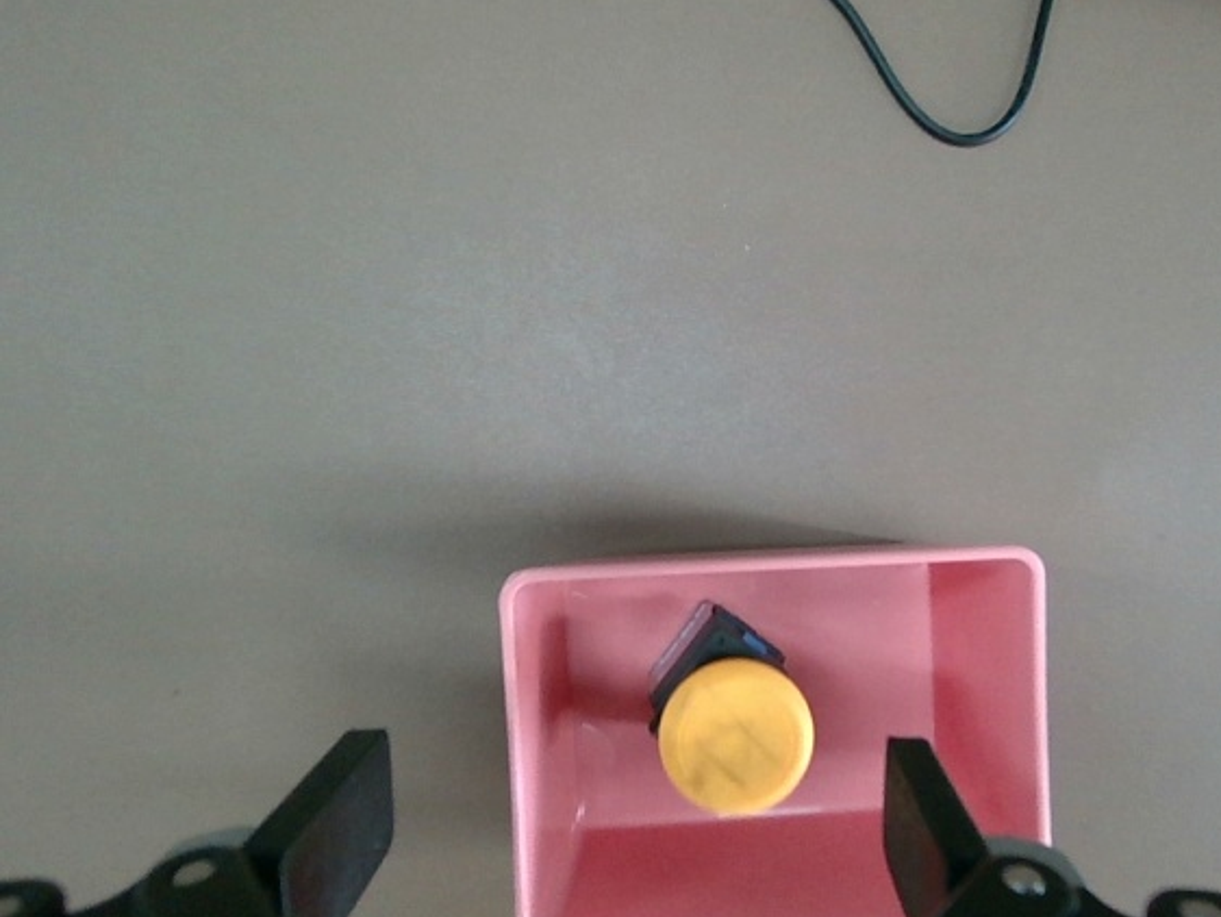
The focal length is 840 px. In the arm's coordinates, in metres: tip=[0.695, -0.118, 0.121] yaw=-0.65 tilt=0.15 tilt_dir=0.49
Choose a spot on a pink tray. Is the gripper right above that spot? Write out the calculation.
Pink tray: at (991, 644)
Going straight down, the gripper lands at: (643, 633)
Gap right in the image ≈ 0.106 m
Gap up in the image ≈ 0.001 m
Image right, in the arm's axes = (cos(yaw), sin(yaw)) = (cos(-0.65), sin(-0.65)) = (0.796, -0.605)
Image up, in the arm's axes = (-sin(yaw), cos(yaw)) = (0.605, 0.796)
Move = gap right × image right + gap up × image up = 0.106 × (0.796, -0.605) + 0.001 × (0.605, 0.796) = (0.085, -0.063) m
Goal = tip + move = (0.695, -0.118) + (0.085, -0.063) = (0.780, -0.181) m
Length of the move = √(0.085² + (-0.063)²) = 0.106 m
Lined up (within 0.02 m)? 0.106 ≥ 0.02, so no
